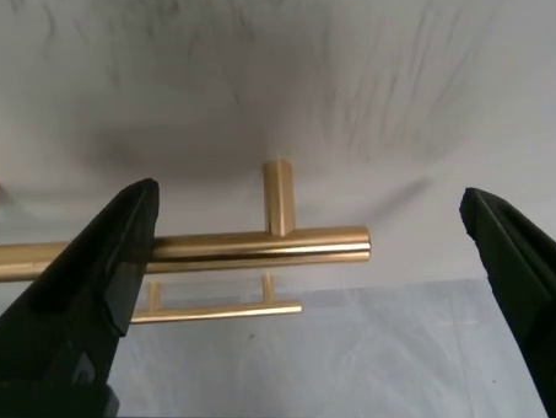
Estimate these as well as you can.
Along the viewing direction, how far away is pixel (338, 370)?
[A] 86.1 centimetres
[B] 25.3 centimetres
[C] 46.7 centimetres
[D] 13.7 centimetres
C
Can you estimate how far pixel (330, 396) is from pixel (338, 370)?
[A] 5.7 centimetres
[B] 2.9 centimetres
B
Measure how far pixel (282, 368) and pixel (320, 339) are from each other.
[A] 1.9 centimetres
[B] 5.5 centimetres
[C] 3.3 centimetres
B
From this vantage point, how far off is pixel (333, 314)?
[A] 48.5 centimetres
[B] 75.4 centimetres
A
